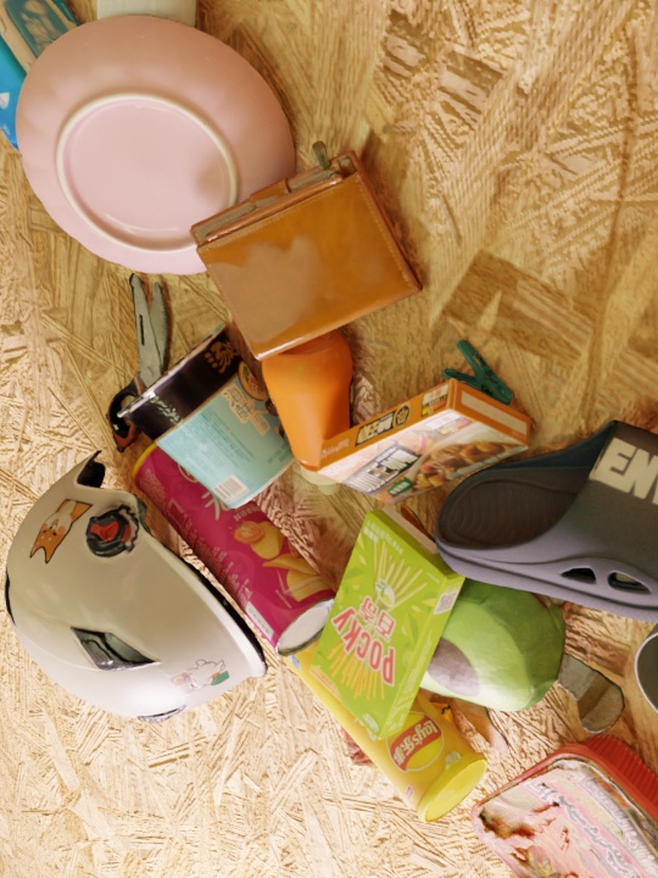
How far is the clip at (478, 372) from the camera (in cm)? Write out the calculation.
Edge pixels: (446, 368), (513, 401)
True size across the view ≈ 5.2 cm
Size in pixels = sqrt((513 - 446)^2 + (401 - 368)^2) = 75 px
Focal length ≈ 1120 px
Distance = focal length * true size / size in pixels = 1120 * 5.2 / 75 = 77.7 cm
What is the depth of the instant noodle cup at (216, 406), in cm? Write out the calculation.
Edge pixels: (171, 367), (270, 484)
True size across the view ≈ 12.4 cm
Size in pixels = sqrt((270 - 171)^2 + (484 - 367)^2) = 153 px
Distance = focal length * true size / size in pixels = 1120 * 12.4 / 153 = 90.8 cm
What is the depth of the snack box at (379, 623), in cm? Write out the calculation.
Edge pixels: (421, 531), (347, 709)
True size across the view ≈ 14.3 cm
Size in pixels = sqrt((421 - 347)^2 + (709 - 531)^2) = 193 px
Distance = focal length * true size / size in pixels = 1120 * 14.3 / 193 = 83.0 cm
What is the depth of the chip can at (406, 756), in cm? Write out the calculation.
Edge pixels: (312, 644), (456, 807)
True size across the view ≈ 18.3 cm
Size in pixels = sqrt((456 - 312)^2 + (807 - 644)^2) = 217 px
Distance = focal length * true size / size in pixels = 1120 * 18.3 / 217 = 94.5 cm
